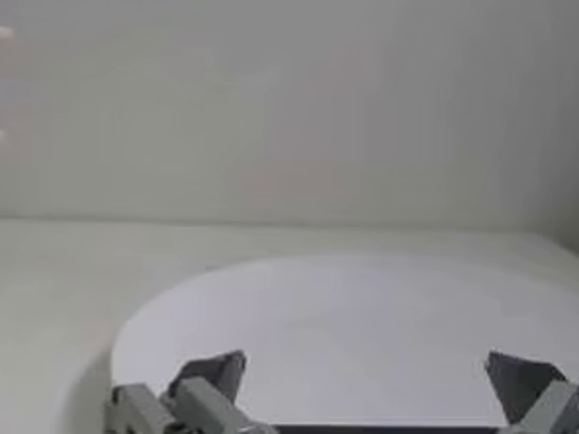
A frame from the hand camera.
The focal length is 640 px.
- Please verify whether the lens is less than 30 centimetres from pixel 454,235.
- no
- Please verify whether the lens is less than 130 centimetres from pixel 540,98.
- yes
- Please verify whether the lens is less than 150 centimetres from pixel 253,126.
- yes
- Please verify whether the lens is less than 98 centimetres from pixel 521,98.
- yes
